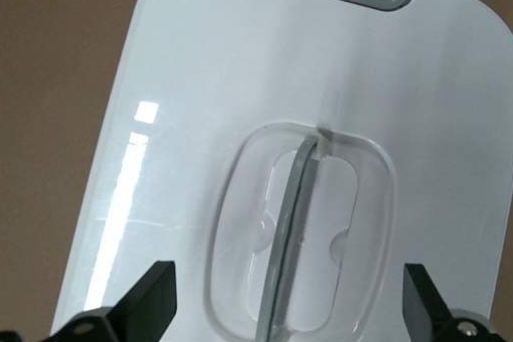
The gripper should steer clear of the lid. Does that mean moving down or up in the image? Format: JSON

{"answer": "down"}

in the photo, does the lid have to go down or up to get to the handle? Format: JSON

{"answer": "down"}

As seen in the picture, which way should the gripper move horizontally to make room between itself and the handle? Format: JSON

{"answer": "right"}

